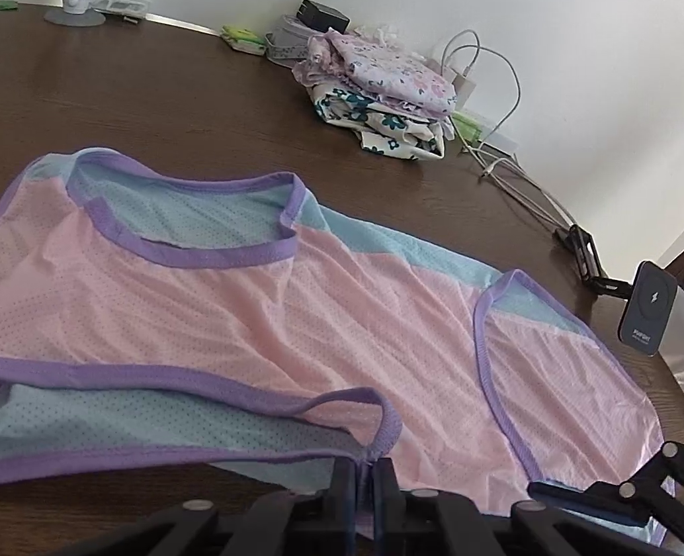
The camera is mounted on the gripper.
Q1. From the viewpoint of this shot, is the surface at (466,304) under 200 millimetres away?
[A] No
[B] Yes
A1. A

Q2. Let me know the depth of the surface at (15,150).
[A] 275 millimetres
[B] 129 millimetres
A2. A

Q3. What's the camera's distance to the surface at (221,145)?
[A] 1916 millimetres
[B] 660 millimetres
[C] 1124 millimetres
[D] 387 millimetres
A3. D

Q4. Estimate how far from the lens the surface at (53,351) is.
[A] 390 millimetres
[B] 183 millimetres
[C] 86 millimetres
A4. B

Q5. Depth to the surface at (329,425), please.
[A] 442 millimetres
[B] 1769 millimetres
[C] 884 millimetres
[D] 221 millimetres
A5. D

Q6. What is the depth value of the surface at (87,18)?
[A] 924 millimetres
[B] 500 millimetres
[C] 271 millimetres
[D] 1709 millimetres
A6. B

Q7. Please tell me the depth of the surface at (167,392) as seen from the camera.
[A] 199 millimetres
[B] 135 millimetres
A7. A

